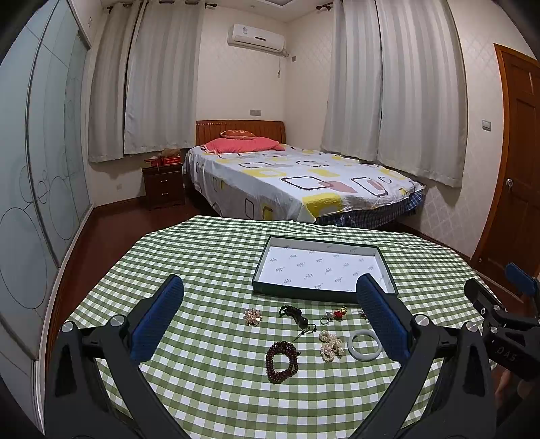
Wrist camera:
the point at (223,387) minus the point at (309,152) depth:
-7.2 ft
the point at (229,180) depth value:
4.4 ft
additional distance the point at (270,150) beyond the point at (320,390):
7.0 ft
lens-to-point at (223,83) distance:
7.6 ft
